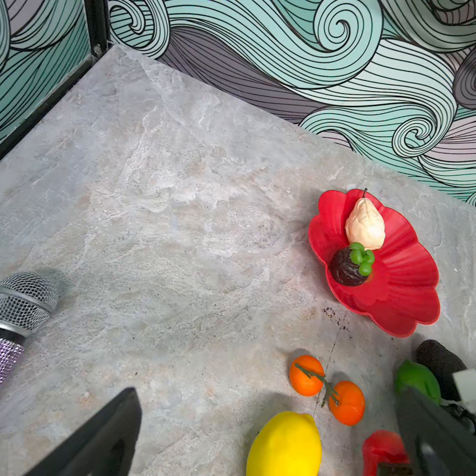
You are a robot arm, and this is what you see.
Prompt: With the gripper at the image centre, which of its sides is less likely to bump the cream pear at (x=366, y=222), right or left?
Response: left

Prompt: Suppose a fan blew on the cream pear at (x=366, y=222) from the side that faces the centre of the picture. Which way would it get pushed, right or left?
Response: right

